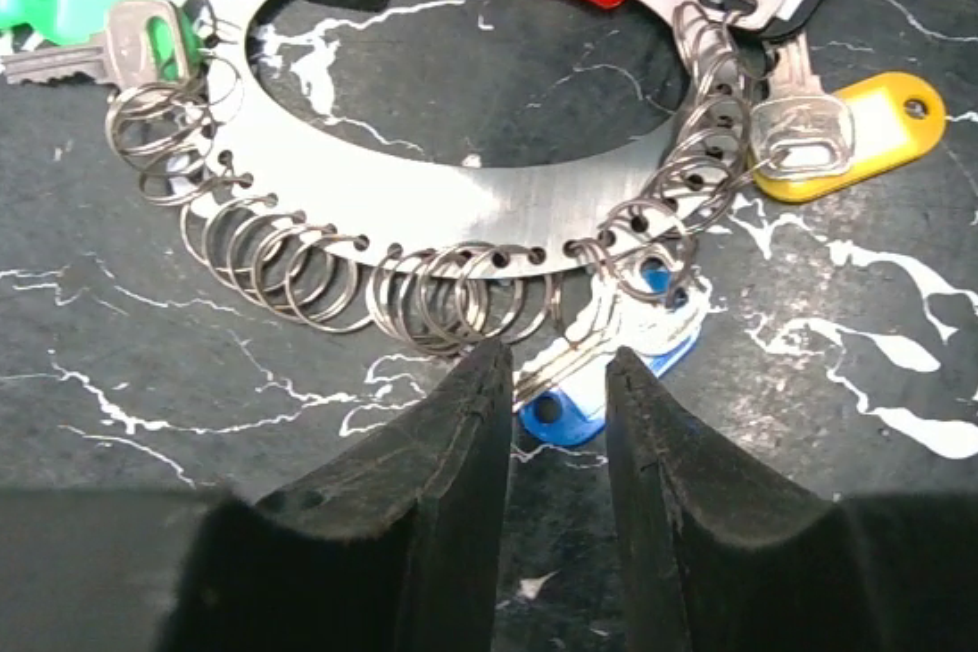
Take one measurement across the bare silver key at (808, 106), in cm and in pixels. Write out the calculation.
Actual size ≈ 2.1 cm
Opposite edges: (755, 106), (846, 106)
Apparent size = 846 - 755 = 91 px
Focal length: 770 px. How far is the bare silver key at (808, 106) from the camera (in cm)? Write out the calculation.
Depth = focal length × actual size / apparent size = 770 × 2.1 / 91 = 17.8 cm
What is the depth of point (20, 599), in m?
0.03
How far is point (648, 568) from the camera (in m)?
0.07
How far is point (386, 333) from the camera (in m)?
0.18
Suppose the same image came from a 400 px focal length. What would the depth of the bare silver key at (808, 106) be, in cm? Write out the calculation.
Depth = focal length × actual size / apparent size = 400 × 2.1 / 91 = 9.2 cm
